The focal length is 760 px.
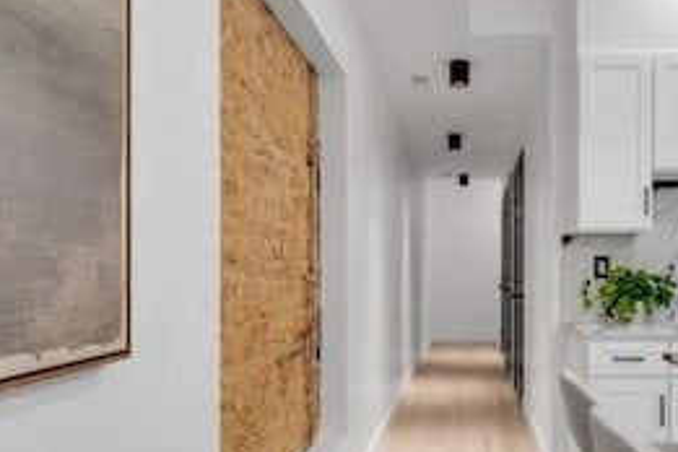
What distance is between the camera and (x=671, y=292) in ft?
11.6

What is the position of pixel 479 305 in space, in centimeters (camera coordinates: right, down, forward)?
(217, 121, 1126)

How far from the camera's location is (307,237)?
3548mm

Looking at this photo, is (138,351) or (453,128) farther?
(453,128)

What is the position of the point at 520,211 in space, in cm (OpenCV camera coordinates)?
(156, -12, 628)

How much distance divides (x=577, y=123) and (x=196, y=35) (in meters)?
2.44

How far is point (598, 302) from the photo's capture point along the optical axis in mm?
3800

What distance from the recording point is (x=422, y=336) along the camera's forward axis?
1018cm

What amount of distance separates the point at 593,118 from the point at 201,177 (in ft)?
8.08

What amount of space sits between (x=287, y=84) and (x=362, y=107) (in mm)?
1251

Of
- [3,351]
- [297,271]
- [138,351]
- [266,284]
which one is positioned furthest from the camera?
[297,271]

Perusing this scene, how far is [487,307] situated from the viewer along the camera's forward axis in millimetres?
11239

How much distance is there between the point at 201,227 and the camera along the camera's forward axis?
1.72 meters

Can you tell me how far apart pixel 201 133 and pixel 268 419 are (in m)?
1.40

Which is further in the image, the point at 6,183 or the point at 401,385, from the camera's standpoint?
the point at 401,385

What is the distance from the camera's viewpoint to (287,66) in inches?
124

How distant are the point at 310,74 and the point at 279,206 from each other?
0.85 meters

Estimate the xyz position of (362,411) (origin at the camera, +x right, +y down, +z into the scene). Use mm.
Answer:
(148, 1036, 4183)

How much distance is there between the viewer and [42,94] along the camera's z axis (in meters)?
1.04

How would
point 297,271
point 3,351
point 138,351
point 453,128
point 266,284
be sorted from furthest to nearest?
point 453,128 > point 297,271 > point 266,284 > point 138,351 > point 3,351

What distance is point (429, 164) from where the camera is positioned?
30.3 ft

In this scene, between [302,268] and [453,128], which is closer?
[302,268]

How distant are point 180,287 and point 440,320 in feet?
32.7
